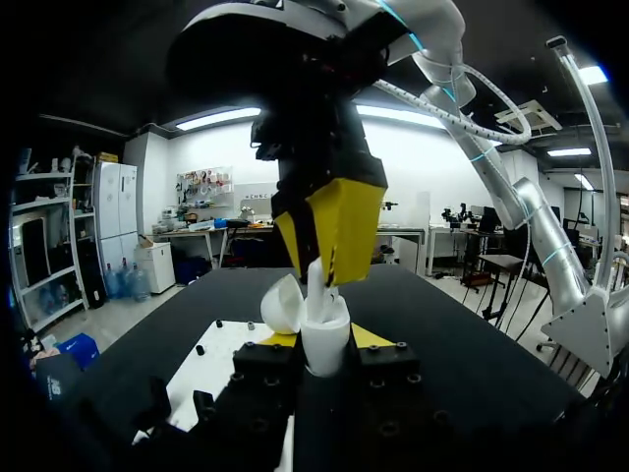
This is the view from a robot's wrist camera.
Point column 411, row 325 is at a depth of 332 mm.
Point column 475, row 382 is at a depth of 171 mm.
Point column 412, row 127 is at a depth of 2962 mm.
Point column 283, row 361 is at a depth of 64 mm.
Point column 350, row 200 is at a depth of 74 mm.
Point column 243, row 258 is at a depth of 2537 mm.
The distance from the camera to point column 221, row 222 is 2535 mm.
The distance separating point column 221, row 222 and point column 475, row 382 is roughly 2922 mm.
